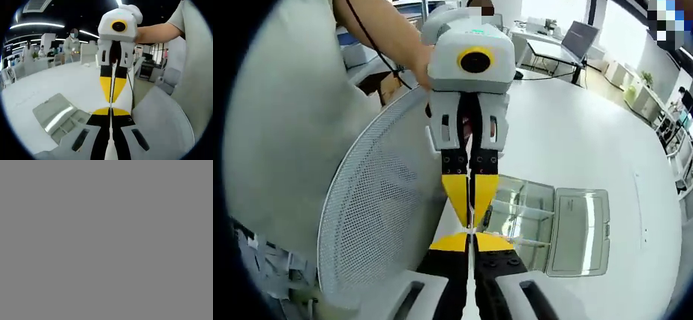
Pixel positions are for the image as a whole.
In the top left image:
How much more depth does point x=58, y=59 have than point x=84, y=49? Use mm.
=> 1066
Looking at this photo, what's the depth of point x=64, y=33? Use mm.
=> 3229
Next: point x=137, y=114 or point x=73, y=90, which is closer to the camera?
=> point x=137, y=114
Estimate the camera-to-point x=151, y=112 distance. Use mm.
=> 193
